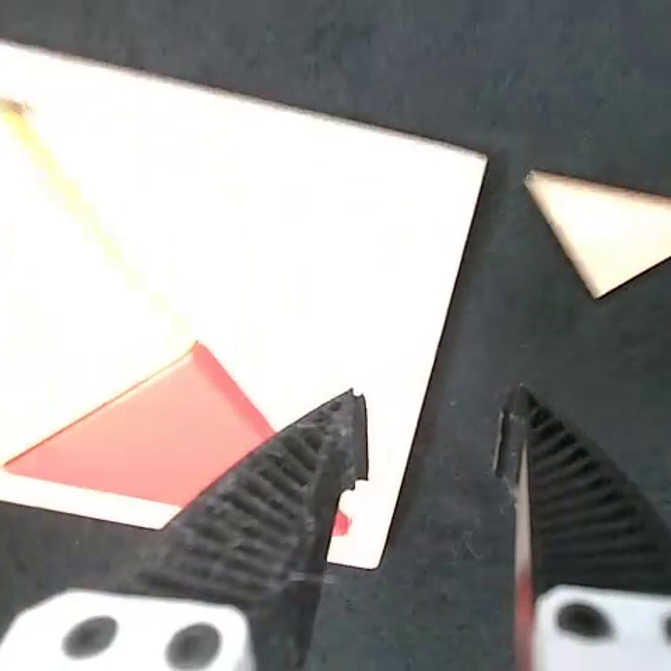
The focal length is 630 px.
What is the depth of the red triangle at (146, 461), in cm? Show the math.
True size ≈ 3.4 cm
Edge pixels: (110, 403), (174, 505)
Size in pixels = sqrt((174 - 110)^2 + (505 - 403)^2) = 120 px
Distance from the camera = focal length * true size / size in pixels = 630 * 3.4 / 120 = 17.9 cm
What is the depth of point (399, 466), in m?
0.176
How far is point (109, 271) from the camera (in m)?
0.157
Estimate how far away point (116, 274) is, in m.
0.157
